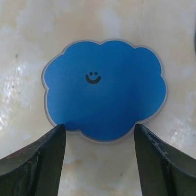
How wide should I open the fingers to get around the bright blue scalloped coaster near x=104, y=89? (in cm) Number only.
8.8
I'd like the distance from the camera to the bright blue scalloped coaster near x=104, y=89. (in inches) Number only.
5.9
